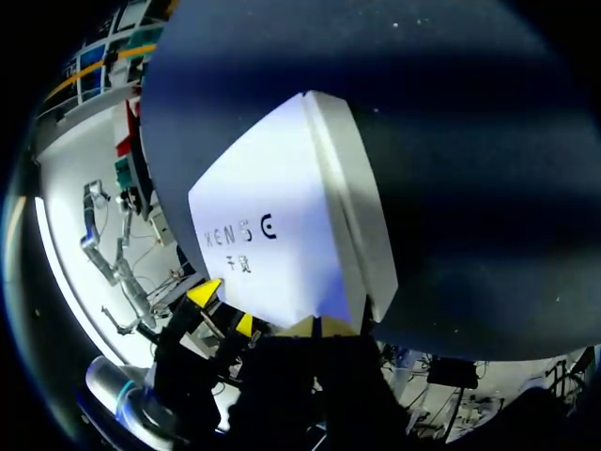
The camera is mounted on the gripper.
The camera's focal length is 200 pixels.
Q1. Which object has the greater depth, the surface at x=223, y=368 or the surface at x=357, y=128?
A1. the surface at x=223, y=368

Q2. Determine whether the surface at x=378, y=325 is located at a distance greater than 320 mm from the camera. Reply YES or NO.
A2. NO

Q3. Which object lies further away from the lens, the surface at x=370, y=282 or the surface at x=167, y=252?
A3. the surface at x=167, y=252

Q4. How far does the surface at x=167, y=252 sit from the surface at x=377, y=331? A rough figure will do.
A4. 3021 mm

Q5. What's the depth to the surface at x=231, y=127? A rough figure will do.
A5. 166 mm

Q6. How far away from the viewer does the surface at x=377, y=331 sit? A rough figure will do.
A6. 192 mm

